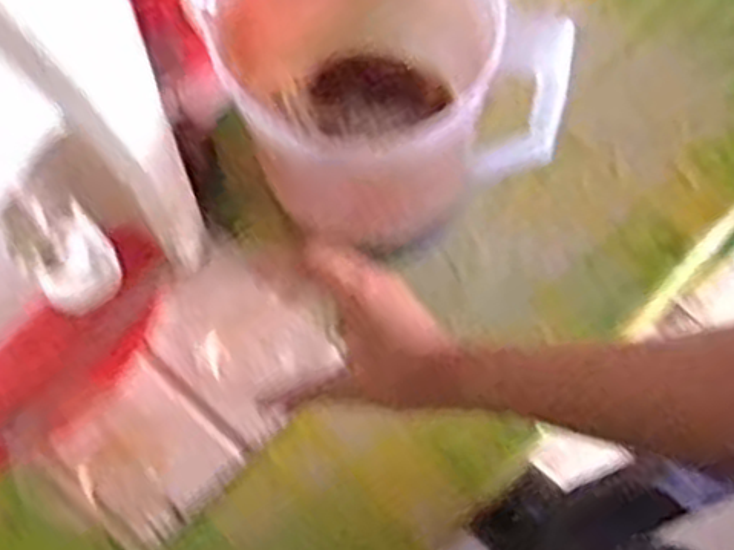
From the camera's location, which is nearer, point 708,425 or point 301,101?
point 708,425

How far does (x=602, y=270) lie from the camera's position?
0.775m

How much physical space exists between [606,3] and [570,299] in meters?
0.244

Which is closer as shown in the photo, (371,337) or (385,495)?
(371,337)

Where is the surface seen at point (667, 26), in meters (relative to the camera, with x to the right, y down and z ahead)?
(0.232, -0.190, 0.857)

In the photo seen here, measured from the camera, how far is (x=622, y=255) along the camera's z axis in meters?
0.775

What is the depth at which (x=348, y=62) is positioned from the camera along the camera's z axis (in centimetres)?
75.1

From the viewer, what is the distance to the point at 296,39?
0.769 m

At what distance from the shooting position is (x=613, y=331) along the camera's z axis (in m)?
0.771

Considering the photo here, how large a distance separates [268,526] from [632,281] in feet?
1.020

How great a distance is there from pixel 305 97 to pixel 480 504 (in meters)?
0.304

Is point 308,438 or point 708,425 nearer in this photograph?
point 708,425

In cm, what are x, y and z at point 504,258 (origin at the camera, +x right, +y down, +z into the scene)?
(10.1, -1.1, 79.1)

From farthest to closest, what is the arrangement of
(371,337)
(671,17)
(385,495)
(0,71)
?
1. (671,17)
2. (385,495)
3. (371,337)
4. (0,71)

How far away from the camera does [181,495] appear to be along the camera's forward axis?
0.760 metres

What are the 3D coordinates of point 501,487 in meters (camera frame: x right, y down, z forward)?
(0.092, 0.145, 0.726)

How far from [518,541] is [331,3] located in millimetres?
384

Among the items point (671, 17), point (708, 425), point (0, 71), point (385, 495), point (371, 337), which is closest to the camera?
point (0, 71)

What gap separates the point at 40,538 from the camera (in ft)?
2.448

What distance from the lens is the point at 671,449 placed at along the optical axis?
555 millimetres

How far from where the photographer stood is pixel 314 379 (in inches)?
25.47

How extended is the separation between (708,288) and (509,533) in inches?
36.27

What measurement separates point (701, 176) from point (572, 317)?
14.5 centimetres
